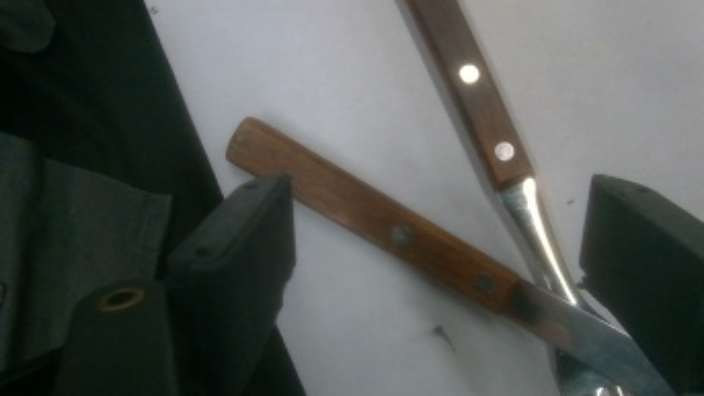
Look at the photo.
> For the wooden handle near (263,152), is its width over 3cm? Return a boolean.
False
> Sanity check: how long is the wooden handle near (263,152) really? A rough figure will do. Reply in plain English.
The actual length of the wooden handle near (263,152) is close to 10cm.
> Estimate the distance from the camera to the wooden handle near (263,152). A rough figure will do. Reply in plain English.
The wooden handle near (263,152) sits 14cm from the camera.
